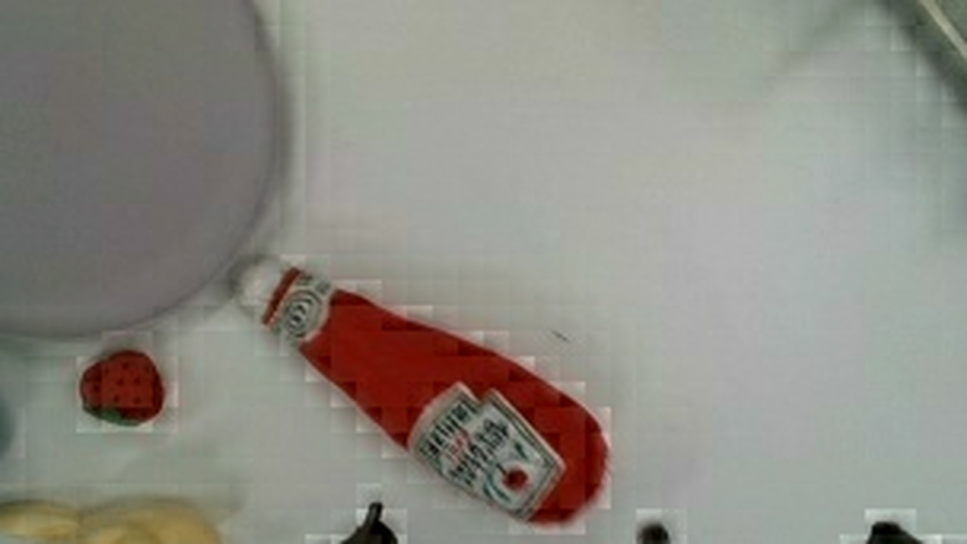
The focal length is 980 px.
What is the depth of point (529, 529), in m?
0.541
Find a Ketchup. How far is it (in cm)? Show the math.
Location: (500, 434)
Endpoints: (244, 279), (596, 491)
Apparent size = √((596 − 244)² + (491 − 279)²) = 411 px
Real size ≈ 22.5 cm
Distance from the camera = focal length × real size / apparent size = 980 × 22.5 / 411 = 53.6 cm
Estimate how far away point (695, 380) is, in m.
0.548
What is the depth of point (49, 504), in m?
0.552
